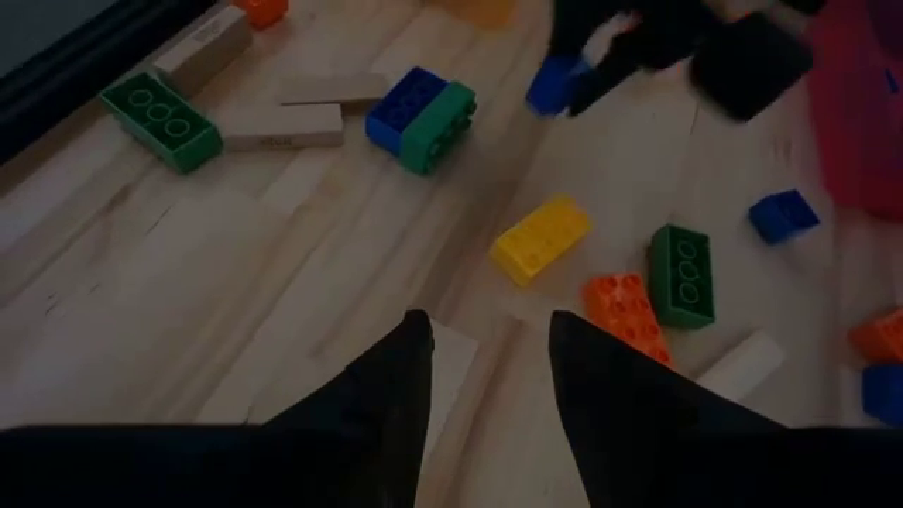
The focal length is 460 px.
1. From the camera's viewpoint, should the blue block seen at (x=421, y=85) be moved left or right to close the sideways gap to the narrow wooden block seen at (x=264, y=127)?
left
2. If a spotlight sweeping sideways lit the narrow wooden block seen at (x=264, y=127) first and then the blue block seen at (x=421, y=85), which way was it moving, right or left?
right
